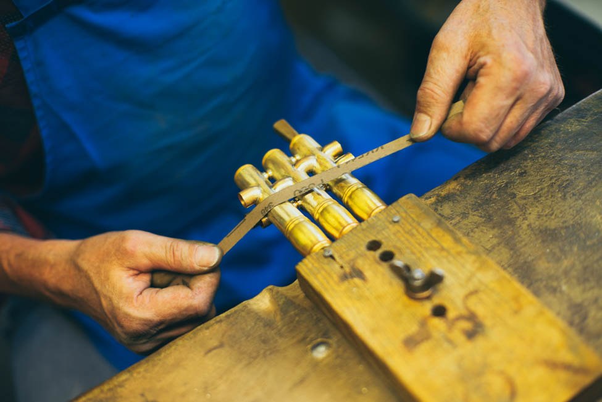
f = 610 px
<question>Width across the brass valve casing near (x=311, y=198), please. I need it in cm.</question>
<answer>1.8</answer>
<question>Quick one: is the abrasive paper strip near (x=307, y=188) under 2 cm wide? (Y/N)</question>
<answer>Y</answer>
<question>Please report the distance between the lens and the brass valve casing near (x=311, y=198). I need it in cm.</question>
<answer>43.1</answer>
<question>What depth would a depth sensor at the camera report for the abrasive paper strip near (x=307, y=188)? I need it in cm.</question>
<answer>43.2</answer>
